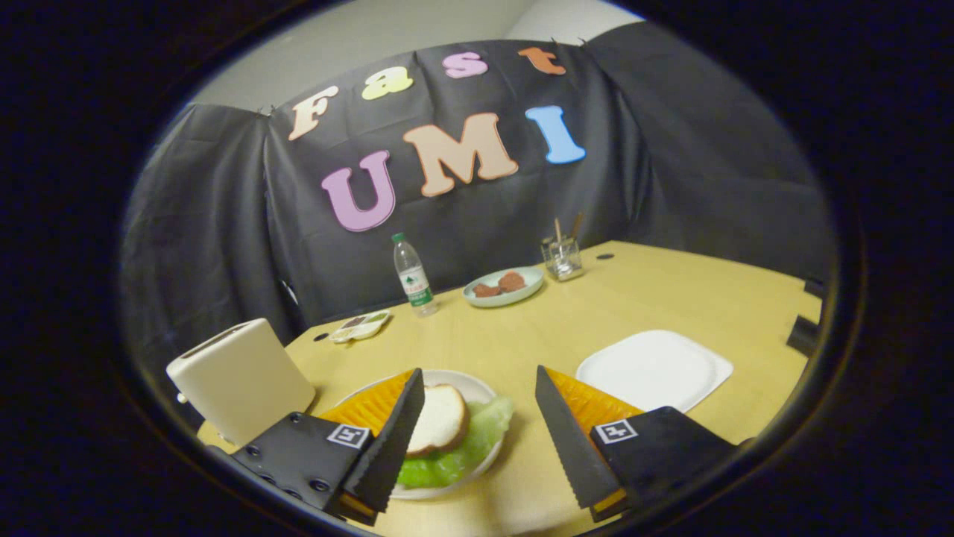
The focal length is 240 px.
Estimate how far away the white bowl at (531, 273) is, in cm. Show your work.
Real size ~ 20.8 cm
Edges: (464, 297), (542, 277)
Size in pixels = sqrt((542 - 464)**2 + (297 - 277)**2) = 81 px
Depth = focal length * real size / size in pixels = 240 * 20.8 / 81 = 61.6 cm
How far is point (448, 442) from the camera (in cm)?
14.4
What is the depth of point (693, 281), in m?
0.357
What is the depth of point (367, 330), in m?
0.572
